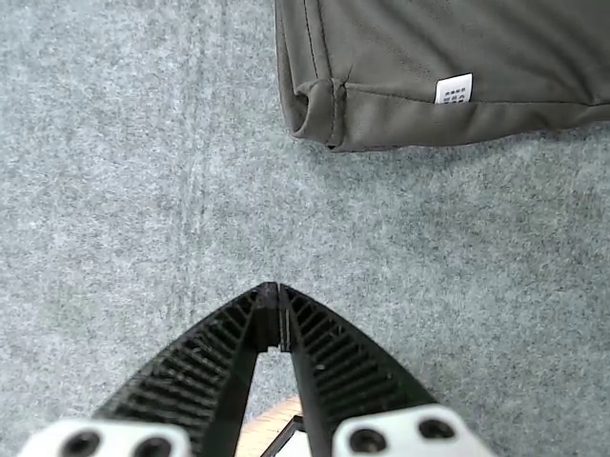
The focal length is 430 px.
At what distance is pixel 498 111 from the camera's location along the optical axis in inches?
7.66

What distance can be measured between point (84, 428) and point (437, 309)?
0.566 ft

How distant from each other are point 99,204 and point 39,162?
3.9 cm

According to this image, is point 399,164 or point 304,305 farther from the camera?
point 399,164

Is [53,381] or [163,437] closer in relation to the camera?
[163,437]

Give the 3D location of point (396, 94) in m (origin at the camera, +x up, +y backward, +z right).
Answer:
(0.060, -0.201, 0.048)

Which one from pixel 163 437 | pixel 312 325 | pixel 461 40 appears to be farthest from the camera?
pixel 461 40

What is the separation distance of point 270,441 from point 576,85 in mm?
221

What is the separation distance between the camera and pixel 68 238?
22.8 cm

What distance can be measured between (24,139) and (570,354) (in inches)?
11.49

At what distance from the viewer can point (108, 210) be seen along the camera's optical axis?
0.739 ft

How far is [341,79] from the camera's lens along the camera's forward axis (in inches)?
8.19

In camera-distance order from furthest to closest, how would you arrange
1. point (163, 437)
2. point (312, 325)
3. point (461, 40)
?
point (461, 40) → point (312, 325) → point (163, 437)

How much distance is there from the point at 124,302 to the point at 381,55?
179 millimetres

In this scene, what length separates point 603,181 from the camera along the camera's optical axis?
0.652 feet

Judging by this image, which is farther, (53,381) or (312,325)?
(53,381)

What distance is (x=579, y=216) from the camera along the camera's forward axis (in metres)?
0.200

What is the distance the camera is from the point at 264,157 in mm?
215

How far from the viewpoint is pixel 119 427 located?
0.072m

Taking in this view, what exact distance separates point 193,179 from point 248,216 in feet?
0.111

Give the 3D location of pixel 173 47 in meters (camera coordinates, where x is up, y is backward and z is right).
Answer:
(0.089, -0.217, -0.060)

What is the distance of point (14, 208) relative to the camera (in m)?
0.230

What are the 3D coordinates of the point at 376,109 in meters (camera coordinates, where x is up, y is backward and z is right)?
(0.052, -0.193, 0.037)
